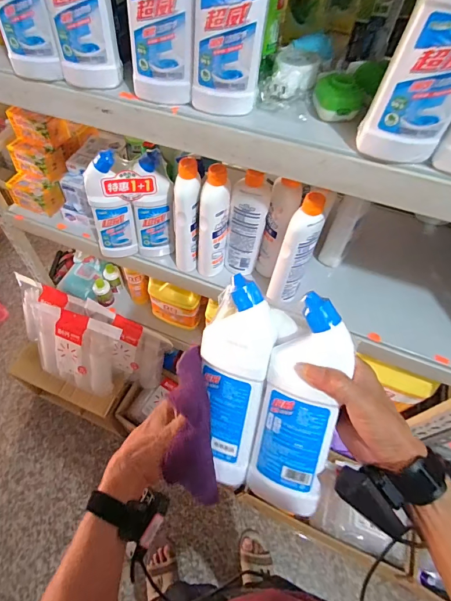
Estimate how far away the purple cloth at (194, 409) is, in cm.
40.2
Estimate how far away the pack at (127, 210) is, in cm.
71.5
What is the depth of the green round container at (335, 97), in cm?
44.4
